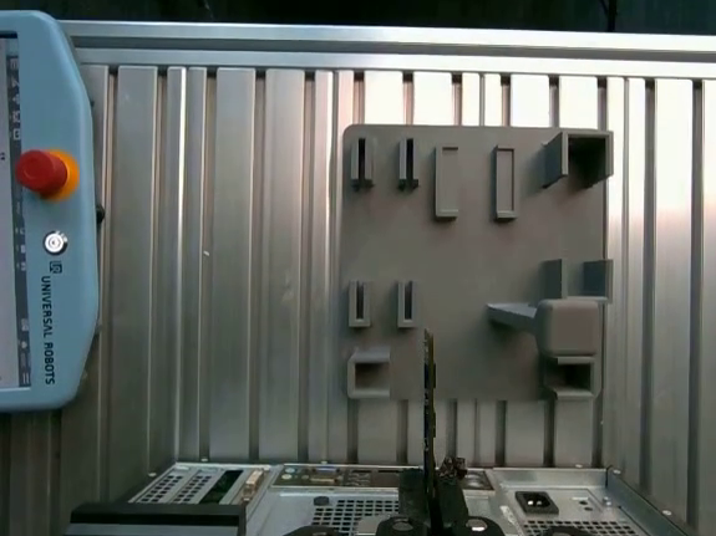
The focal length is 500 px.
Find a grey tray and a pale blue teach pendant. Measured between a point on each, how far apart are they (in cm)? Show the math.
Grey tray: pixel (475, 265), depth ≈ 38.9 cm
Pale blue teach pendant: pixel (55, 327), depth ≈ 35.6 cm
Offset across the image ≈ 31.4 cm
Depth offset = 38.9 - 35.6 = 3.3 cm
Total distance = sqrt(offset across the image^2 + depth offset^2) = sqrt(31.4^2 + 3.3^2) = 31.6 cm
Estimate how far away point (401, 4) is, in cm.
119.7
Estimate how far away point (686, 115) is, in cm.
40.1
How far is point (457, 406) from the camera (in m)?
0.395
